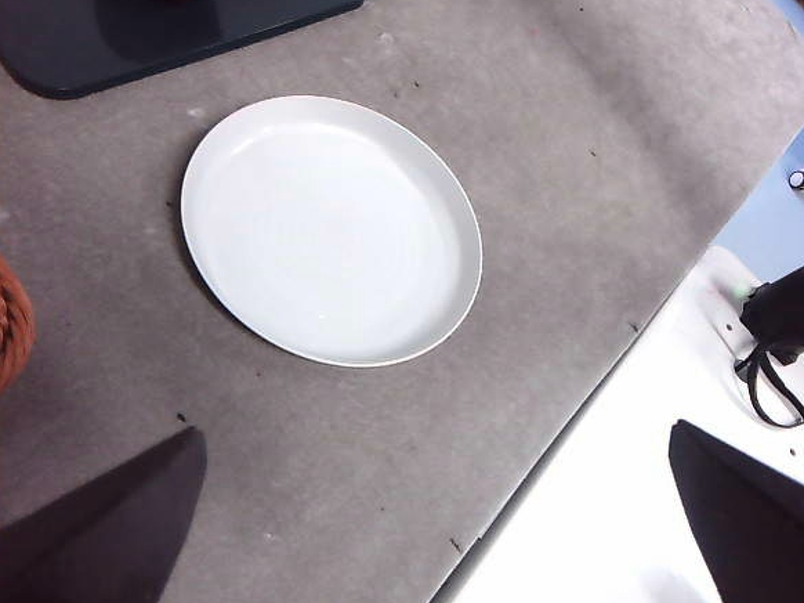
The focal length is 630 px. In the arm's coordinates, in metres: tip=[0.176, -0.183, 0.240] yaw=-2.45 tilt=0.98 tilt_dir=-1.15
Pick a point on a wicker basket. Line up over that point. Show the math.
Wicker basket: pixel (10, 310)
Spot straight below the gripper: (267, 589)
Gap right in the image ≈ -0.122 m
Gap up in the image ≈ 0.083 m
Image right, in the arm's axes = (cos(yaw), sin(yaw)) = (cos(-2.45), sin(-2.45)) = (-0.770, -0.638)
Image up, in the arm's axes = (-sin(yaw), cos(yaw)) = (0.638, -0.770)
Move = gap right × image right + gap up × image up = -0.122 × (-0.770, -0.638) + 0.083 × (0.638, -0.770) = (0.147, 0.014) m
Target = tip + move = (0.176, -0.183) + (0.147, 0.014) = (0.323, -0.169) m
Length of the move = √(0.147² + 0.014²) = 0.148 m
Lined up before the move (within 0.02 m)? 0.148 ≥ 0.02, so no
